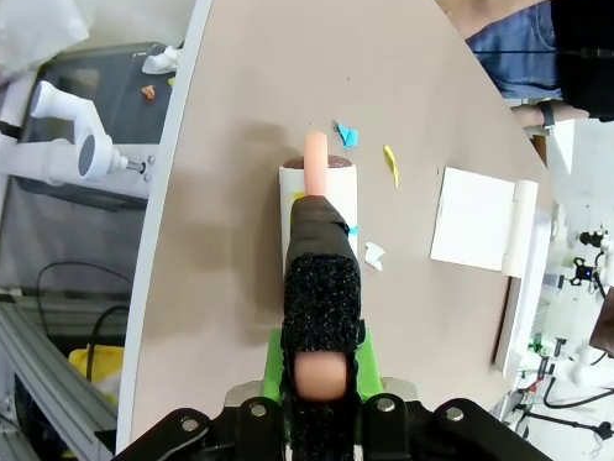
**Question:** Tell me which of point 117,314 and point 167,253 sits nearer to the lens.
**Answer:** point 167,253

**Question:** Of the two, point 566,448 and point 201,30, which one is farther back?
**Answer:** point 566,448

**Question:** Depth reading at point 216,136? I need it in centimeters.
**Answer:** 23.1

**Question:** What depth would a depth sensor at the camera report for point 148,267? I need it in centimeters.
**Answer:** 21.3

**Question:** Point 117,314 to point 167,253, how far? I need it in centimeters.
**Answer:** 85.9

**Question:** Point 61,460 is how far from the camera? I need it in centimeters.
**Answer:** 74.0

